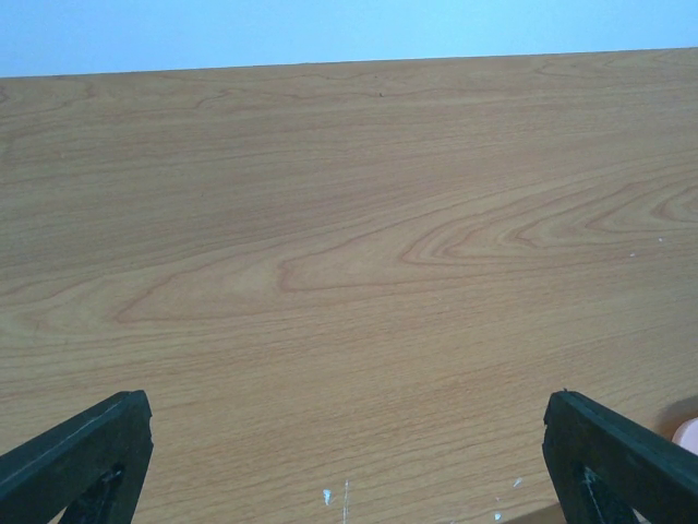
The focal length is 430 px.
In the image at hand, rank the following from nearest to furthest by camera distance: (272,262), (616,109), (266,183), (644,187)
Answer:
1. (272,262)
2. (266,183)
3. (644,187)
4. (616,109)

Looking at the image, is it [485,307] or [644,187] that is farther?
[644,187]

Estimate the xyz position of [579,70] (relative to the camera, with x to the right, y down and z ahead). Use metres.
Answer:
(0.242, -0.199, 0.434)

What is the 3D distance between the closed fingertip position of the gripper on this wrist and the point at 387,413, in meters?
0.191

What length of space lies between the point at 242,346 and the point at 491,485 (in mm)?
181

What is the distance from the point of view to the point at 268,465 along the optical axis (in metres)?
0.253

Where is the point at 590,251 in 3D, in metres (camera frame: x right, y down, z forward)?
(0.202, -0.010, 0.348)

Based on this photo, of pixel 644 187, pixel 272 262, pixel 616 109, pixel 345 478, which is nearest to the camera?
pixel 345 478

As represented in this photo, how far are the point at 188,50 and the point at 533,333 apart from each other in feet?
1.159

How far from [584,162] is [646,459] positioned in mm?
385

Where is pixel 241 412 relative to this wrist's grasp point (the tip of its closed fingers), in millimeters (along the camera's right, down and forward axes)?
(-64, 56, 167)

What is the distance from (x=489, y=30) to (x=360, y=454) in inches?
15.19

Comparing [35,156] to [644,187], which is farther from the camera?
[644,187]

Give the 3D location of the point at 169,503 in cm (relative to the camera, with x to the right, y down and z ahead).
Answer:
(-9.9, 13.5, 23.8)

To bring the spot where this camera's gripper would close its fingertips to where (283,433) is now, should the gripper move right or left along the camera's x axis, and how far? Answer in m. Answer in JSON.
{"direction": "left", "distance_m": 0.039}

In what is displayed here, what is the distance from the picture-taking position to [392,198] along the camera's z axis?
1.111ft

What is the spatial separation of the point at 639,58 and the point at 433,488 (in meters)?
0.489

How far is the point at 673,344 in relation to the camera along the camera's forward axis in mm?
326

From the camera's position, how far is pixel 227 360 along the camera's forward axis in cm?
27.2

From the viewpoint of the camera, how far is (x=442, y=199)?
13.62 inches

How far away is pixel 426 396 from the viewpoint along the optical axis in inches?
11.11

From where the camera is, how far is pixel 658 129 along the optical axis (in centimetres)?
41.7

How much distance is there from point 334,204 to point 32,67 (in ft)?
0.850

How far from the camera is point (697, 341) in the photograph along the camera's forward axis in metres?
0.330

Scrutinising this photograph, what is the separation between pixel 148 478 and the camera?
241mm

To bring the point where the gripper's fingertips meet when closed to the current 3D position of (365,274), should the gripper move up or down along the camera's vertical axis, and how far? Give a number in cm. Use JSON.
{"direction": "up", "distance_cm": 2.7}
